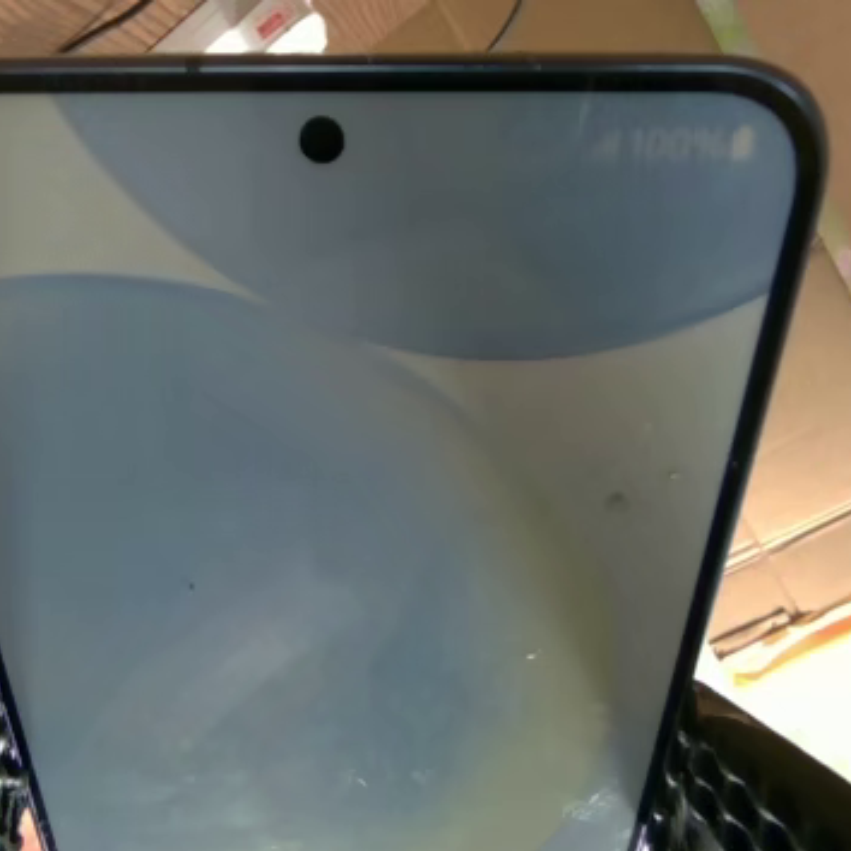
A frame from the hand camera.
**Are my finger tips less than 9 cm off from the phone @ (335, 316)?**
Yes

